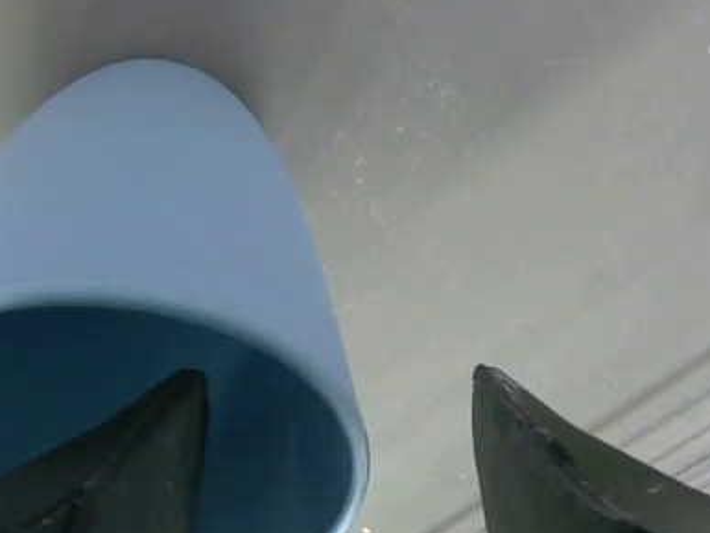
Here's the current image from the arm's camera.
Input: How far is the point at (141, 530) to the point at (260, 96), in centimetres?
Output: roughly 11.3 centimetres
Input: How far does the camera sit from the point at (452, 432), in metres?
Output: roughly 0.266 metres
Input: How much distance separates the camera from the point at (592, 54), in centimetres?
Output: roughly 18.4 centimetres
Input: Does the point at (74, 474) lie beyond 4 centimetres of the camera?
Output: yes
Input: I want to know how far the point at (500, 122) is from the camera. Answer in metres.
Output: roughly 0.192 metres
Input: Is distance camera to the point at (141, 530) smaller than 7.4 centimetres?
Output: no
